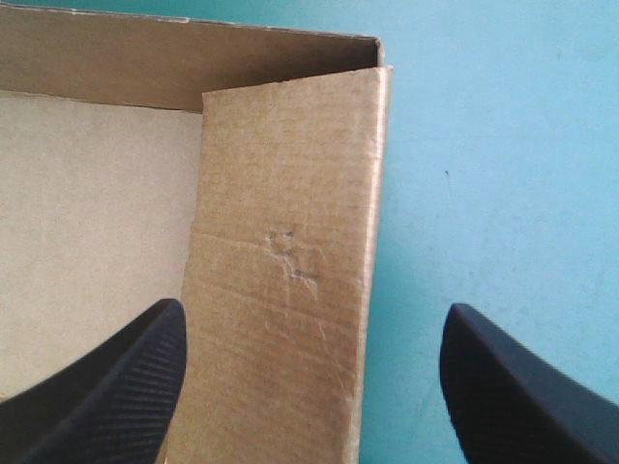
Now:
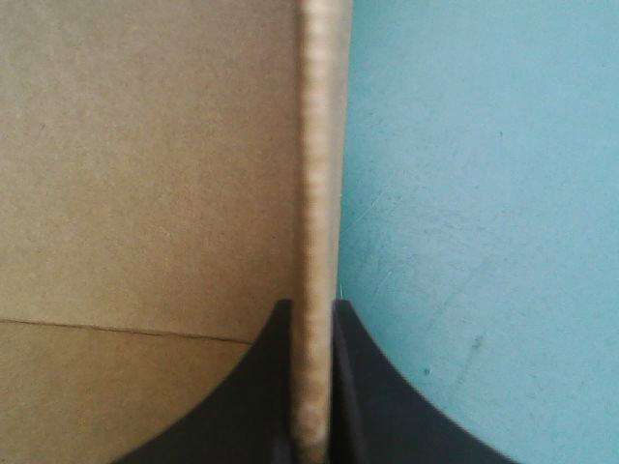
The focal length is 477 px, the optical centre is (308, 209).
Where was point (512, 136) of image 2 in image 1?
[462, 173]
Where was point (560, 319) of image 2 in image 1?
hidden
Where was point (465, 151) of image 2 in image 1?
[409, 204]
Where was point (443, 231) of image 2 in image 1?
[403, 313]
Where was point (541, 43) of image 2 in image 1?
[474, 43]
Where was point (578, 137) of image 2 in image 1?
[545, 157]
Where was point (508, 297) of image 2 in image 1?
hidden
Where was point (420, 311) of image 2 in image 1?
[395, 421]
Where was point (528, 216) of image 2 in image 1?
[503, 272]
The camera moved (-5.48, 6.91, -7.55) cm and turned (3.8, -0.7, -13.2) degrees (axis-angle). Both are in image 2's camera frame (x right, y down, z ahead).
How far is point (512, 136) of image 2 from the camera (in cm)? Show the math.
Same point in image 1: (462, 173)
Lens distortion: small
Corrected for the turn = (462, 173) rotated by (-3.8, 0.7, 13.2) degrees = (469, 241)
Disparity in y = 241 - 136 = 105 px
Pixels from centre = 241 - 209 = 32 px
Depth = (focal length * move down - pixels from centre * move ahead) / disparity = (477 * 6.91 - 32 * (-7.55)) / 105 = (3296.07 - (-241.6)) / 105 = 3537.67 / 105 = 33.7 cm
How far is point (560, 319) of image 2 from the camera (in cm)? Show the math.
Same point in image 1: hidden, so can't triangulate
Depth by eye ≈ 31.5 cm
